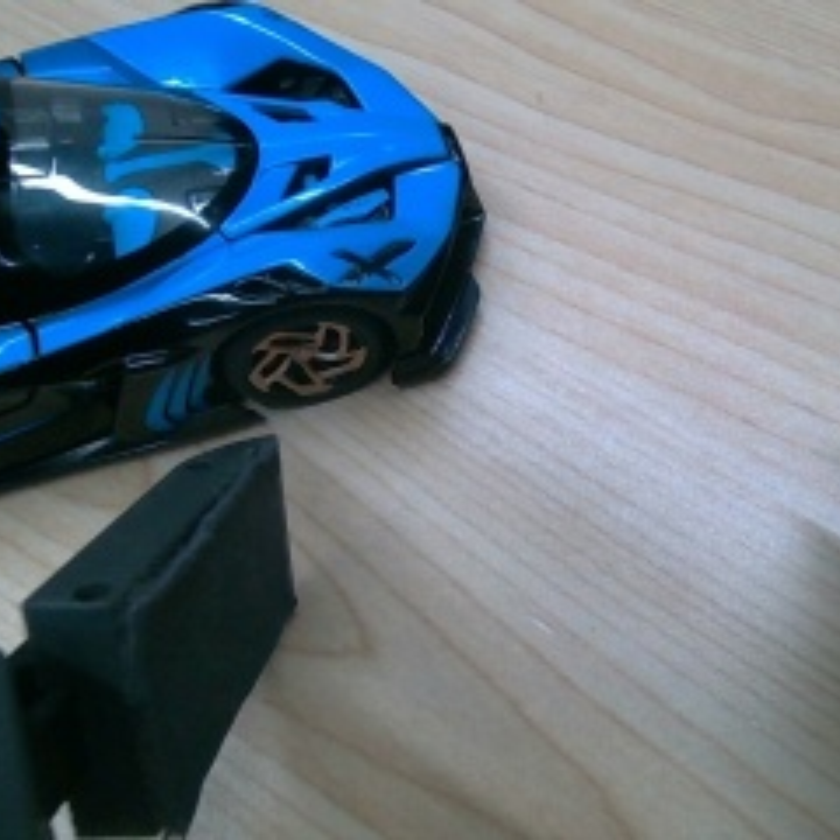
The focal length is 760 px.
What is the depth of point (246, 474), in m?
0.08
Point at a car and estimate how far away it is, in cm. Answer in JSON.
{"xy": [127, 232], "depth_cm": 9.9}
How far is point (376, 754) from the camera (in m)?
0.09
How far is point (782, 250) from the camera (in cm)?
13.1
